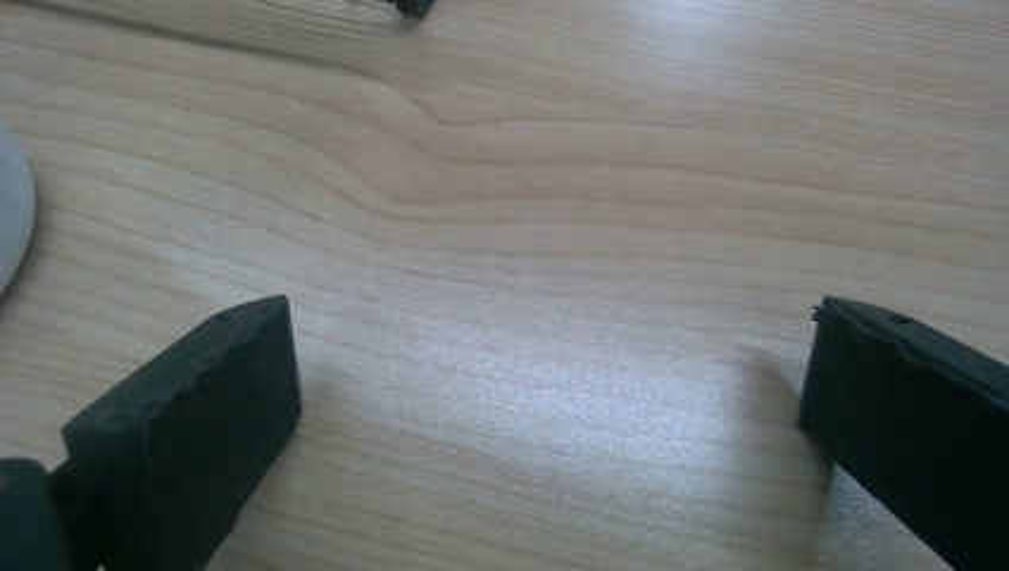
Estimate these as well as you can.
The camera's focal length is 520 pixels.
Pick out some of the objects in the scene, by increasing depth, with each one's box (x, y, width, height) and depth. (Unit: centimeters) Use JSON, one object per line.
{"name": "black plastic part", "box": [64, 297, 238, 274], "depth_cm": 6.5}
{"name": "black plastic part", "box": [800, 297, 209, 274], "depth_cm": 7.7}

